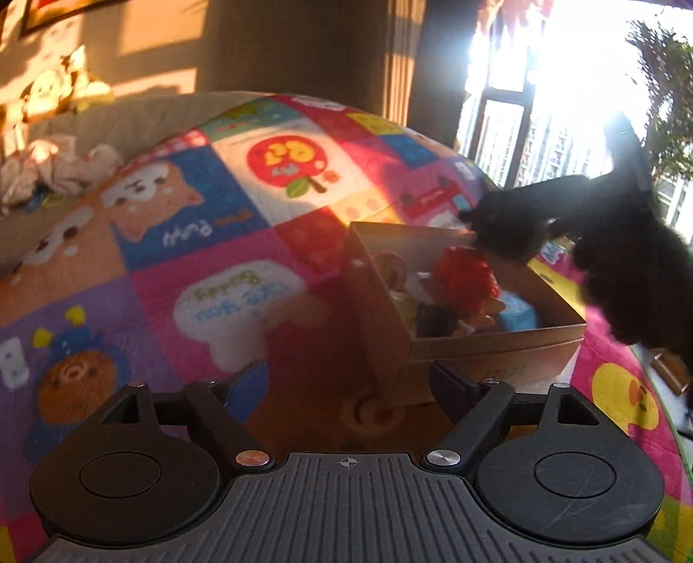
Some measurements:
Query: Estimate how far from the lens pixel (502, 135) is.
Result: Estimated at 2.701 m.
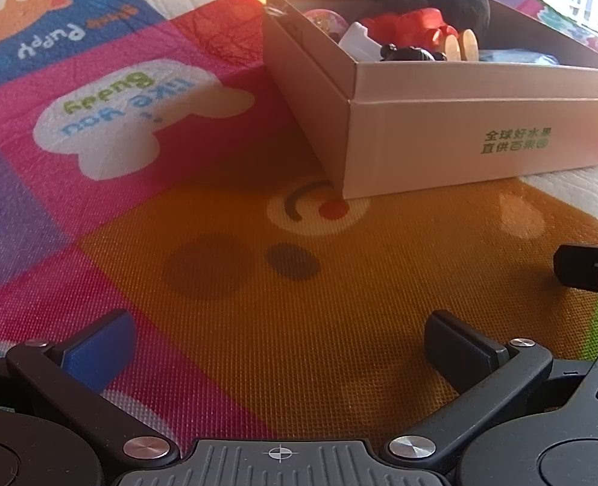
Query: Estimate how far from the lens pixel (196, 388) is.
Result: Estimated at 0.140 m.
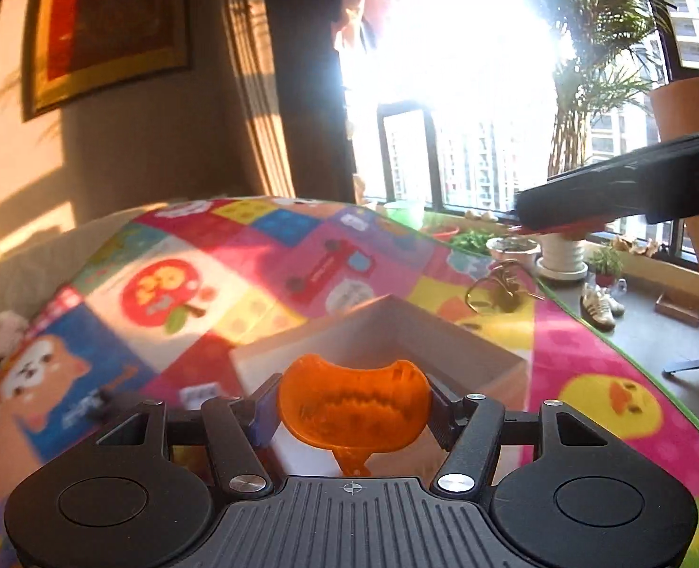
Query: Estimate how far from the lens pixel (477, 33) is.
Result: Estimated at 1.920 m.
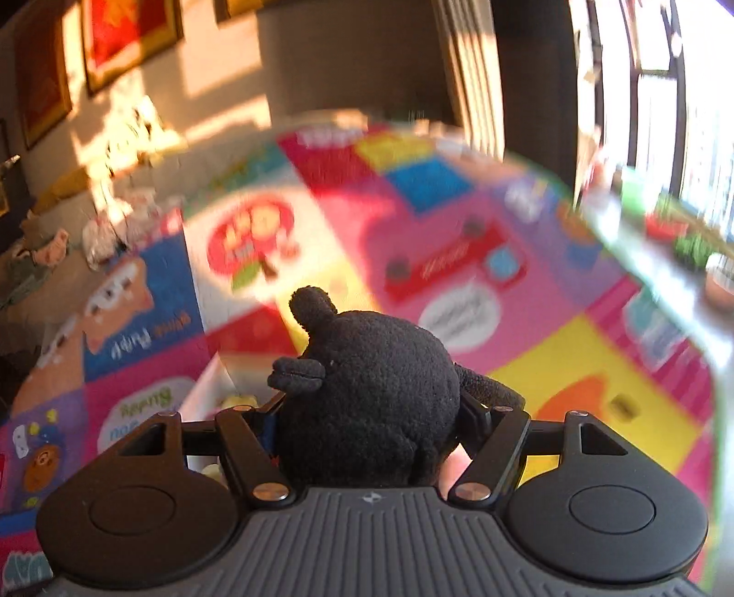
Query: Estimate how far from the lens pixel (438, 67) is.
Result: Estimated at 0.968 m.
